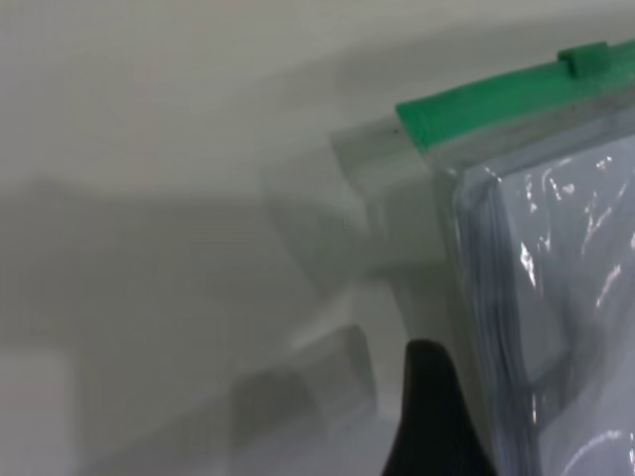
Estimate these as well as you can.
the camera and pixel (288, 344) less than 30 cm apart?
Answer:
yep
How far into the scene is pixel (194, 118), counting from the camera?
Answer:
approx. 15.3 cm
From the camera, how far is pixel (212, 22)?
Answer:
approx. 15.6 cm
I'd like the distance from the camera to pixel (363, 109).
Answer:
approx. 16.6 cm
